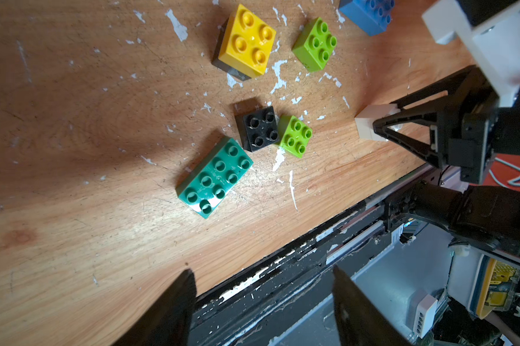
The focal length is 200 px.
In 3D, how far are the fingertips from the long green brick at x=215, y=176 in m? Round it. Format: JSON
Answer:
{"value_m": 0.09}
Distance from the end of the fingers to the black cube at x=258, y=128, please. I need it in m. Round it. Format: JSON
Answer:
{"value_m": 0.12}
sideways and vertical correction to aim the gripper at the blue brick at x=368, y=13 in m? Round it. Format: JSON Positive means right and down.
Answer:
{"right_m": 0.12, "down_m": -0.13}
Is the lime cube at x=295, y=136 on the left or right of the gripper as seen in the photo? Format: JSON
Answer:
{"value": "right"}
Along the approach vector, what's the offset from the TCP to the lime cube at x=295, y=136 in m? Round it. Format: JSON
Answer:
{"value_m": 0.13}
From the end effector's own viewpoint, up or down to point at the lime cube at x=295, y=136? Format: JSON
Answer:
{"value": "up"}
